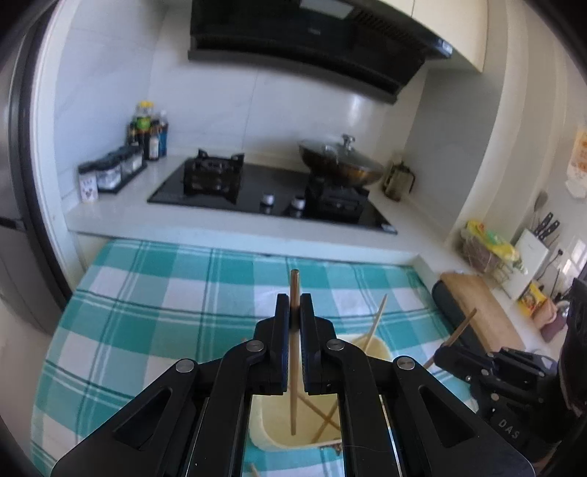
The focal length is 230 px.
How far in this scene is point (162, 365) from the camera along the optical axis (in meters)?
0.26

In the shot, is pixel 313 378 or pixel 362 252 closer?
pixel 313 378

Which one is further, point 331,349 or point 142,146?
point 142,146

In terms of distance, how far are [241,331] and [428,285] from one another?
1.664 feet

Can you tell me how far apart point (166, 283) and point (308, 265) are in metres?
0.32

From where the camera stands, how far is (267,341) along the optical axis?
0.270 ft

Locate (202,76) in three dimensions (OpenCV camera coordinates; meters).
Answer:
(-0.365, -0.685, 0.691)

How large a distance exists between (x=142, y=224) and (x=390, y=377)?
1.757 ft

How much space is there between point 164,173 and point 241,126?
38.5 centimetres

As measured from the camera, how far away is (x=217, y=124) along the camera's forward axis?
82.8cm

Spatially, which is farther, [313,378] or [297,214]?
[297,214]

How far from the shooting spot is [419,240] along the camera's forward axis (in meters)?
0.69

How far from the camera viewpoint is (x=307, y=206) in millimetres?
675

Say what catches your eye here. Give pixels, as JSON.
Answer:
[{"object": "holder", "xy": [264, 421]}]

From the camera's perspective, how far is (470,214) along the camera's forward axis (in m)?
0.67

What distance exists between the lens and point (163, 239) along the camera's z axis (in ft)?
1.52

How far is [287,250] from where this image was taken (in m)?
0.53

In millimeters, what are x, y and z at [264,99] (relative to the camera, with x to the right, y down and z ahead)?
(-113, -594, 800)
